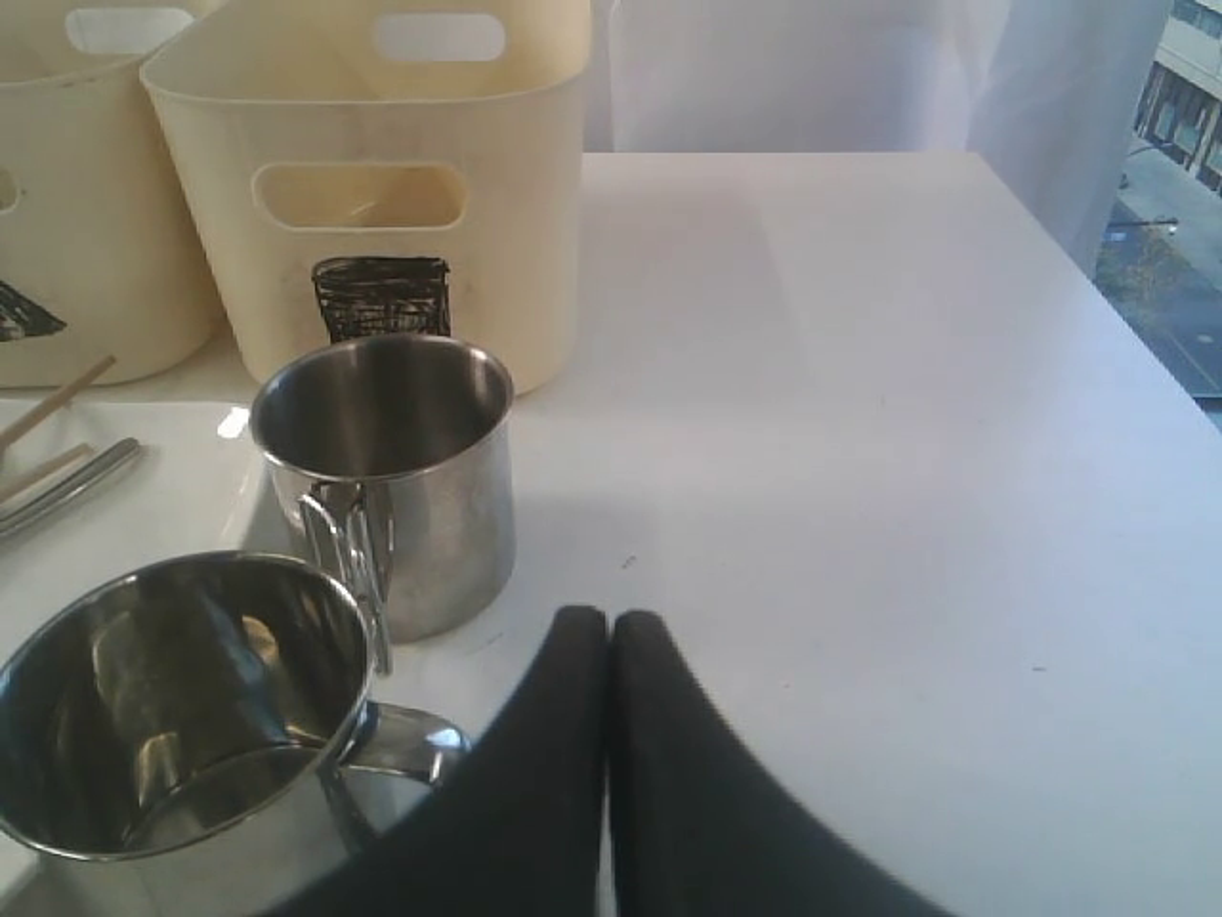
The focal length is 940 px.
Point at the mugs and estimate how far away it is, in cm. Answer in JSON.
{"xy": [394, 480], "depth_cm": 30.4}
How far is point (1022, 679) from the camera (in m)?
0.33
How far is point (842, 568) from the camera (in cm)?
37.8
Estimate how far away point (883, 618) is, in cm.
35.6
